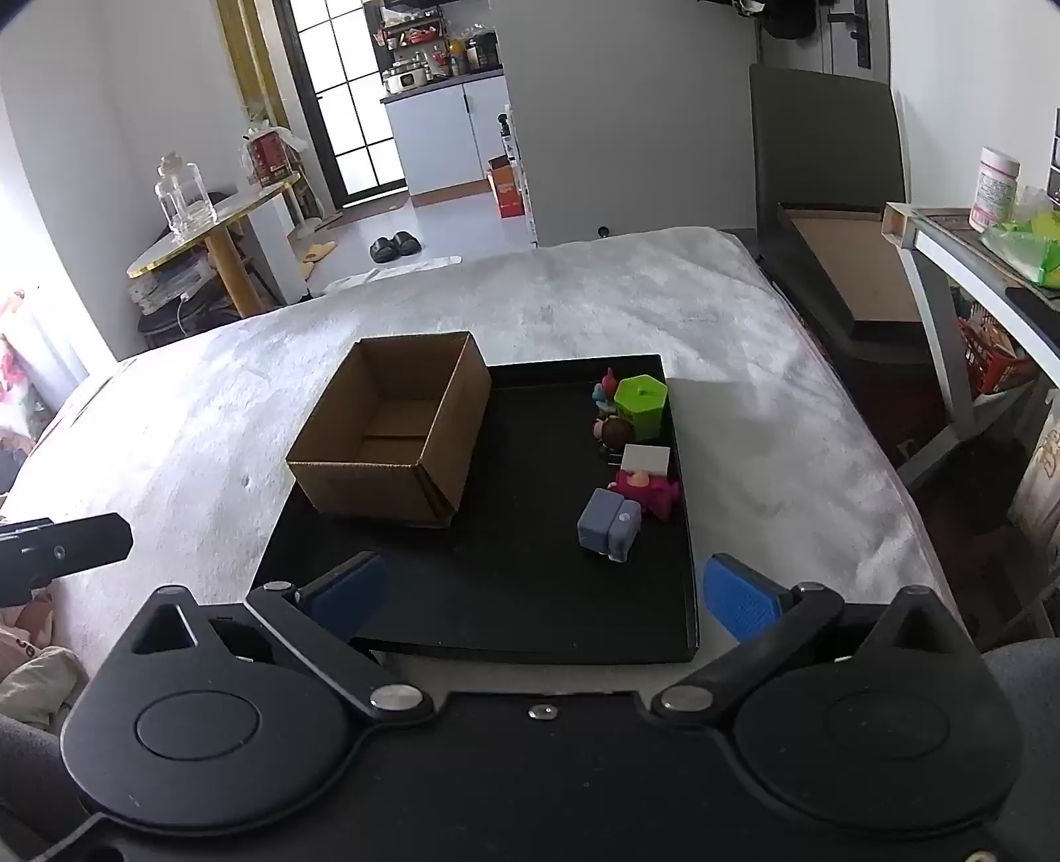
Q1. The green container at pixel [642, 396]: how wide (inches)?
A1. 1.8

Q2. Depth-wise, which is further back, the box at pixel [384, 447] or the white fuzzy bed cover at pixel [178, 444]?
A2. white fuzzy bed cover

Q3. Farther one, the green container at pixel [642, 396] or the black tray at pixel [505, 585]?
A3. green container

